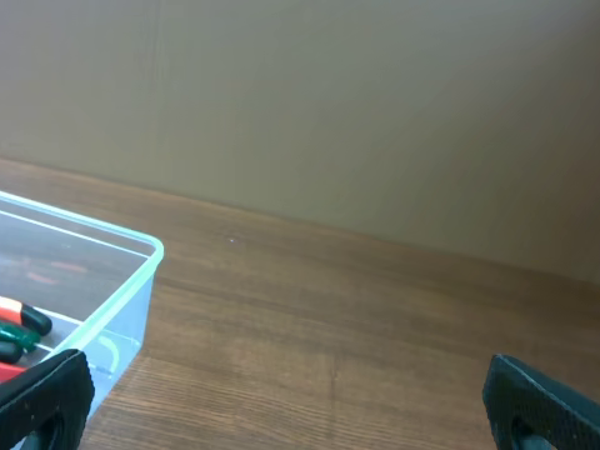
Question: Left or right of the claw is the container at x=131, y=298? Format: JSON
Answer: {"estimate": "left"}

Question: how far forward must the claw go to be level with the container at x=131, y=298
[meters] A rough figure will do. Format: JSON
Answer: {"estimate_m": 0.15}

